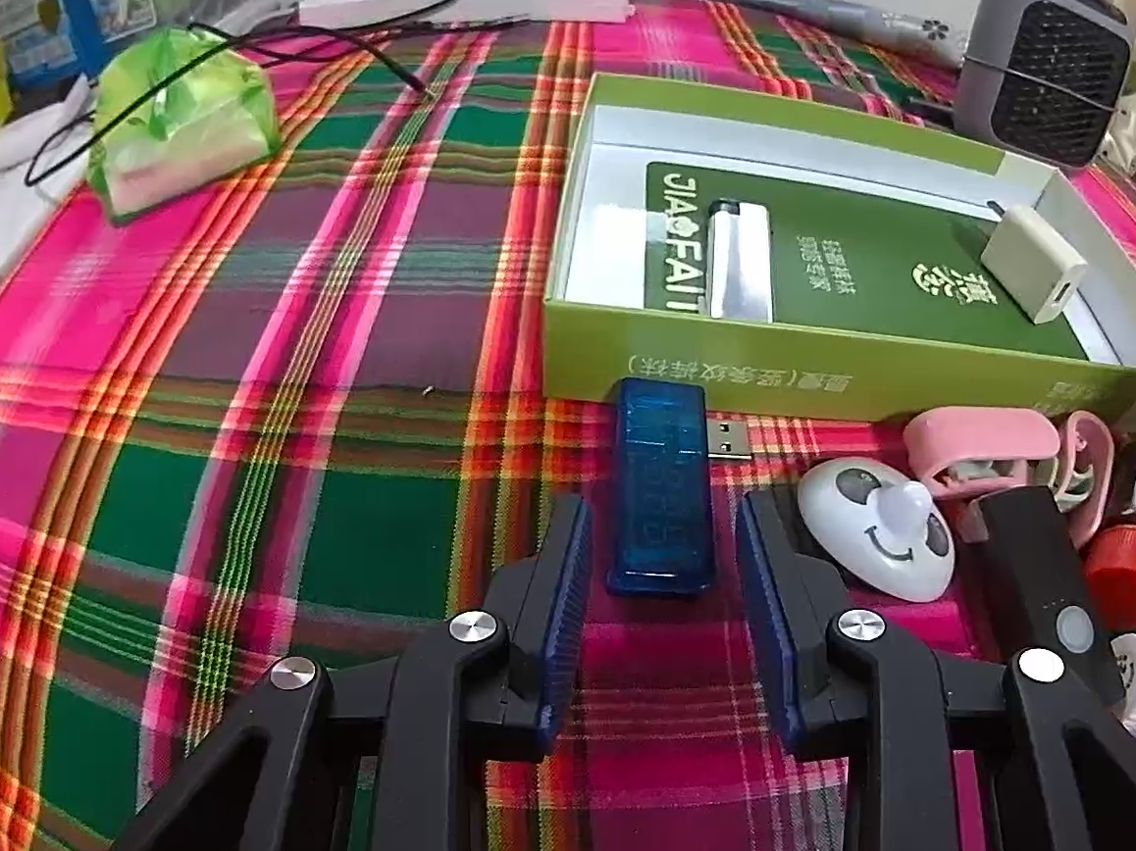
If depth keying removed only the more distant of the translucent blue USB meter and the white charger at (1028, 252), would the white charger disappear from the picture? Yes.
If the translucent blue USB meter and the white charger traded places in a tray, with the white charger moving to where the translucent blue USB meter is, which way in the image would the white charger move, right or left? Left.
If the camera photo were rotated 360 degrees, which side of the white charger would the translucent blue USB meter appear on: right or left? Left.
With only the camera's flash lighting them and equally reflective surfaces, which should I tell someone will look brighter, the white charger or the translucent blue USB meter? The translucent blue USB meter.
